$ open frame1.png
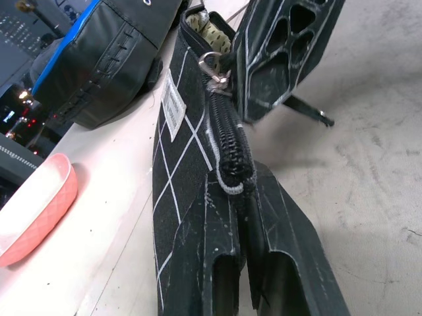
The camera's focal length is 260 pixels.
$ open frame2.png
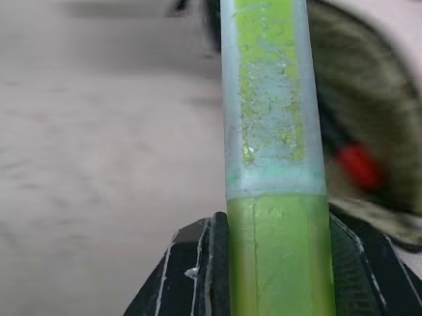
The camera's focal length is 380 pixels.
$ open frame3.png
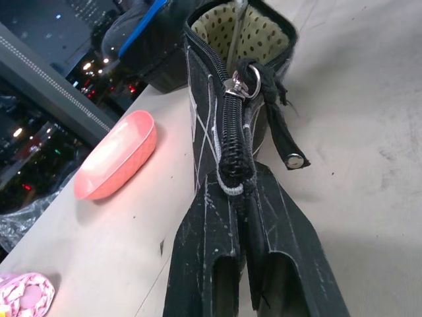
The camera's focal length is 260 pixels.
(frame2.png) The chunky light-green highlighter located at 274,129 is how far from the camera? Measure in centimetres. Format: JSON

{"estimate_cm": 9.6}

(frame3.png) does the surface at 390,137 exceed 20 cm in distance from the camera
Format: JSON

{"estimate": false}

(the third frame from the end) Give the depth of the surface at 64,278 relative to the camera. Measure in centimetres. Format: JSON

{"estimate_cm": 22.7}

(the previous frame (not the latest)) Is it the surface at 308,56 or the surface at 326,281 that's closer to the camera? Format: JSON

{"estimate": "surface at 326,281"}

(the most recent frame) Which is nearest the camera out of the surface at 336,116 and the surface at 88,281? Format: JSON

{"estimate": "surface at 336,116"}

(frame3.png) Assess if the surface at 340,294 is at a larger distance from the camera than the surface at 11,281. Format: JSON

{"estimate": false}

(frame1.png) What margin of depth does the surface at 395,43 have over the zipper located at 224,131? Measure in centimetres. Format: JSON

{"estimate_cm": 8.2}

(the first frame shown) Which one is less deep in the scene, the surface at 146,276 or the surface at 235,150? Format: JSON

{"estimate": "surface at 235,150"}

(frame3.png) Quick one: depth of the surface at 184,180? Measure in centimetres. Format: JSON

{"estimate_cm": 26.5}

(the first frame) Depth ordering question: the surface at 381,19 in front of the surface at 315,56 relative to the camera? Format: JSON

{"estimate": false}

